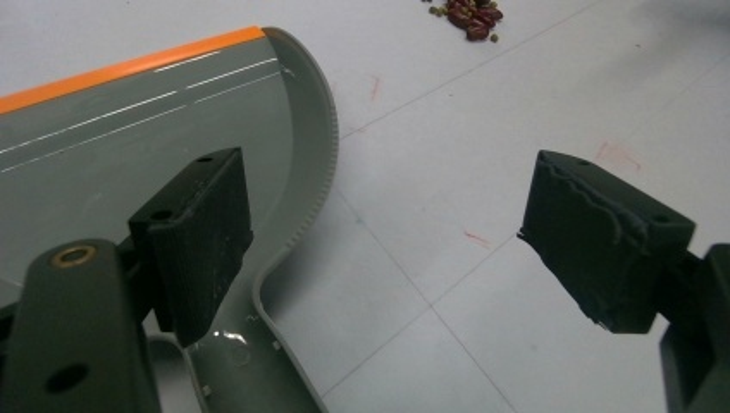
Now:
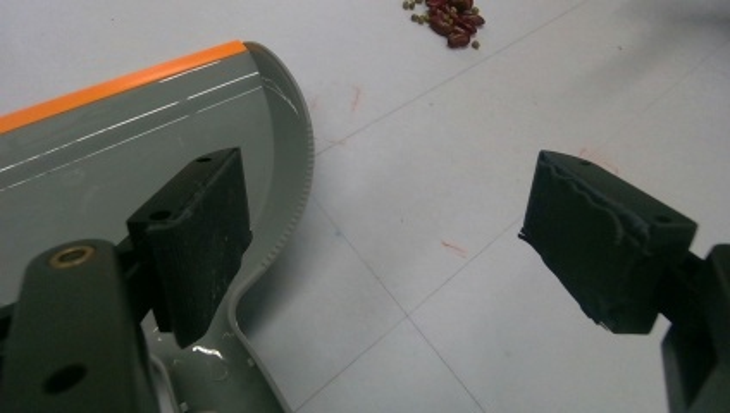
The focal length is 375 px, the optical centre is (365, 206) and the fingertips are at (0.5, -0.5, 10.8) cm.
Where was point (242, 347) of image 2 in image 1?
[268, 330]
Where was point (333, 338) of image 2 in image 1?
[356, 325]
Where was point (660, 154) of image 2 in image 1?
[681, 150]
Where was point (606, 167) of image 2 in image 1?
[621, 164]
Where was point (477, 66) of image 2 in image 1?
[496, 59]
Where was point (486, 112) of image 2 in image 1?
[506, 104]
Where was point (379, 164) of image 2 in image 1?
[400, 152]
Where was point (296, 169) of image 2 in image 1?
[316, 155]
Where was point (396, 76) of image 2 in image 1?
[415, 66]
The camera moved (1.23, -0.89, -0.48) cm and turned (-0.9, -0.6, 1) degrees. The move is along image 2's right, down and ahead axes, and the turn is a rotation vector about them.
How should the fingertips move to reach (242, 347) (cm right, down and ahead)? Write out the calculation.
In image 1: (268, 330)
Lens distortion: small
With the camera's turn undone = (268, 330) rotated by (0.9, 0.6, -1) degrees = (275, 325)
Parallax in x = 275 - 242 = 33 px
Pixels from centre = 275 - 365 = -90 px
Depth = (focal length × move right - pixels from centre × move ahead) / parallax = (375 × 1.23 - (-90) × (-0.48)) / 33 = (461.25 - 43.2) / 33 = 418.05 / 33 = 12.7 cm
Right of the camera = (x - centre x) × depth / focal length = (242 - 365) × 12.7 / 375 = -4.2 cm
Down from the camera = (y - centre y) × depth / focal length = (347 - 206) × 12.7 / 375 = 4.8 cm
From the fingertips = (right, down, depth) - fingertips = (-4.2, 4.8, 12.7) - (0.5, -0.5, 10.8) = (-4.7, 5.3, 1.9) cm
Between the fingers? no
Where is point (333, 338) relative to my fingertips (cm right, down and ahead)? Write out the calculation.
In image 1: (356, 325)
Lens distortion: small
With the camera's turn undone = (356, 325) rotated by (0.9, 0.6, -1) degrees = (362, 319)
Parallax in x = 362 - 333 = 29 px
Pixels from centre = 362 - 365 = -3 px
Depth = (focal length × move right - pixels from centre × move ahead) / parallax = (375 × 1.23 - (-3) × (-0.48)) / 29 = (461.25 - 1.44) / 29 = 459.81 / 29 = 15.9 cm
Right of the camera = (x - centre x) × depth / focal length = (333 - 365) × 15.9 / 375 = -1.4 cm
Down from the camera = (y - centre y) × depth / focal length = (338 - 206) × 15.9 / 375 = 5.6 cm
From the fingertips = (right, down, depth) - fingertips = (-1.4, 5.6, 15.9) - (0.5, -0.5, 10.8) = (-1.9, 6.1, 5.1) cm
Between the fingers? no
